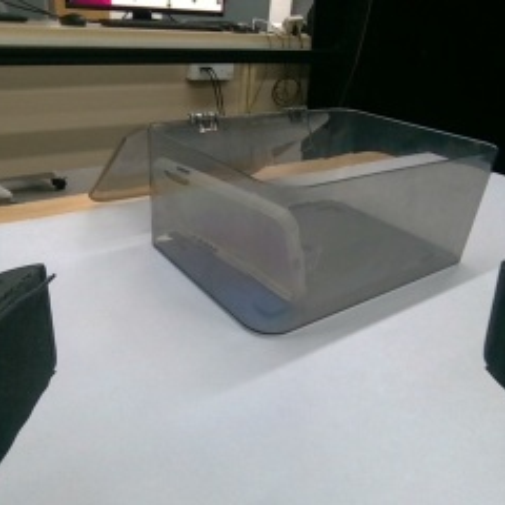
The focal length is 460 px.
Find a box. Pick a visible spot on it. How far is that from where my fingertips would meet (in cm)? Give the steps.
Where the fingertips would meet: at (263, 278), depth ≈ 11.2 cm
Box: at (314, 203), depth ≈ 24.3 cm
Ahead = object depth - fingertip depth = 24.3 - 11.2 = 13.1 cm
Right of the fingertips ≈ 4.0 cm
Down from the fingertips ≈ -3.2 cm
Straight-line distance = √(ahead² + right² + down²) = √(13.1² + 4.0² + (-3.2)²) = 14.1 cm
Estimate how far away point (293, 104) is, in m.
1.827
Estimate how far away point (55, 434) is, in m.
0.206
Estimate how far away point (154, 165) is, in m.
0.343
